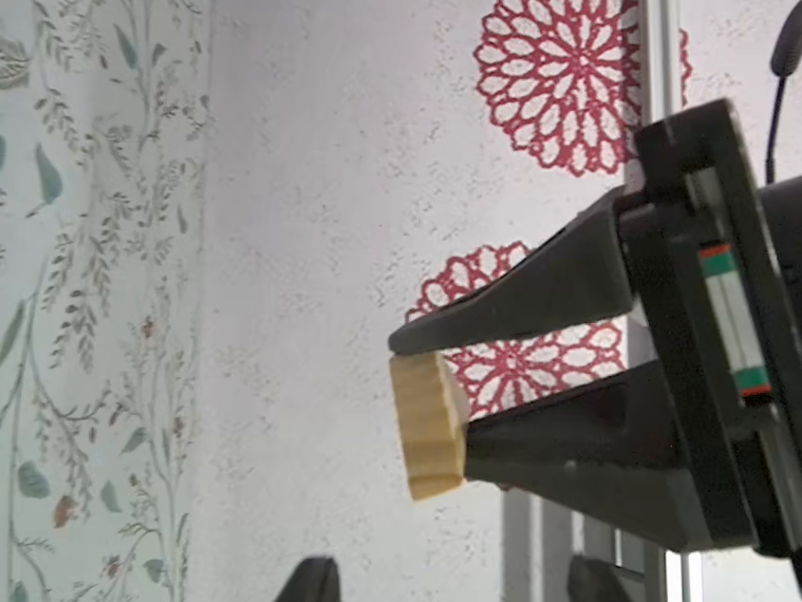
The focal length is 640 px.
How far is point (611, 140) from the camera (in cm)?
61.0
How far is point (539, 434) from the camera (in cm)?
19.2
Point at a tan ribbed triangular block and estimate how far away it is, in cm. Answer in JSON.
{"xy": [427, 395], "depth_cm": 17.1}
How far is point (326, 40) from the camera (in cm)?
61.9
